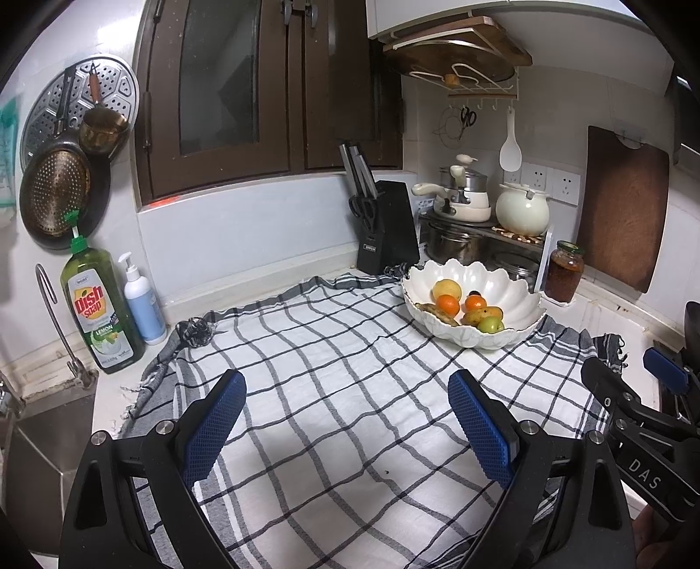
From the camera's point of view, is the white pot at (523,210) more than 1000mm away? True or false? false
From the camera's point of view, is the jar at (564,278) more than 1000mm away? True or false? false
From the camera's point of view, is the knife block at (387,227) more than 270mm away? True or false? true
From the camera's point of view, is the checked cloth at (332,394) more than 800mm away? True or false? false
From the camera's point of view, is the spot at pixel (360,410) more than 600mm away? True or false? false
